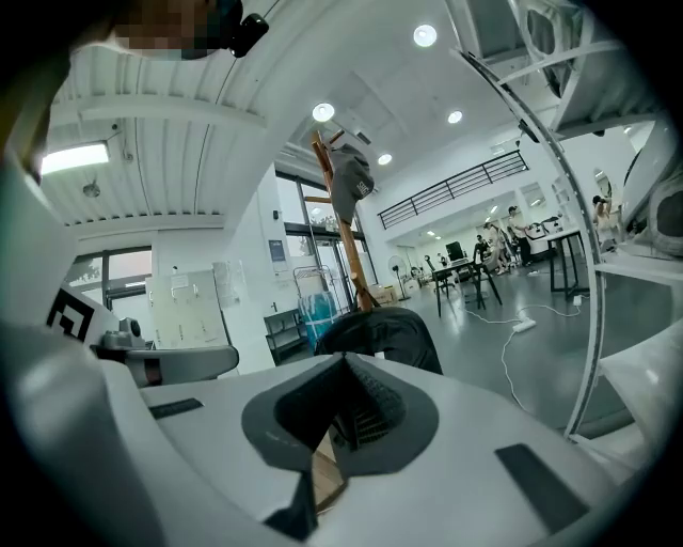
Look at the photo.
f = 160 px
foreground pick, the bag at 375,334 vs the spot at pixel 219,323:
the bag at 375,334
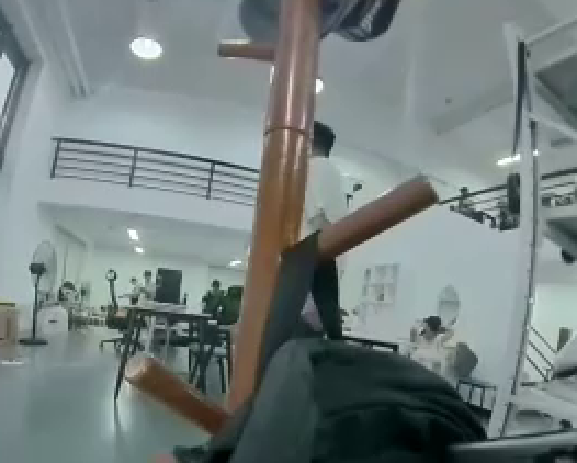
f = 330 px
foreground pick, the spot at pixel 461,150 vs the spot at pixel 496,86:
the spot at pixel 496,86
